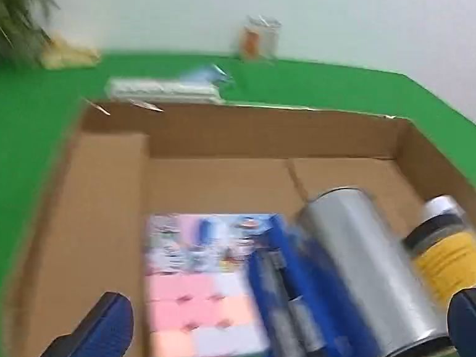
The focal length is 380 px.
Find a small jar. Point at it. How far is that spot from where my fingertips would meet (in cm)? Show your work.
Where the fingertips would meet: at (287, 281), depth ≈ 13.1 cm
Small jar: at (261, 36), depth ≈ 90.5 cm
Forward = object depth − fingertip depth = 90.5 − 13.1 = 77.4 cm
Right of the fingertips ≈ -6.6 cm
Down from the fingertips ≈ -40.1 cm
Straight-line distance = √(forward² + right² + down²) = √(77.4² + (-6.6)² + (-40.1)²) = 87.4 cm
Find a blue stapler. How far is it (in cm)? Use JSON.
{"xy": [307, 303], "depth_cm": 25.2}
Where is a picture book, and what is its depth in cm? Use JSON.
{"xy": [208, 241], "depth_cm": 32.2}
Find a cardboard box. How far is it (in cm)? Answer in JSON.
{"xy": [221, 129], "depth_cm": 47.2}
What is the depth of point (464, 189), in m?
0.426
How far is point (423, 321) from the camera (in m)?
0.231
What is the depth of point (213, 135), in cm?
47.4
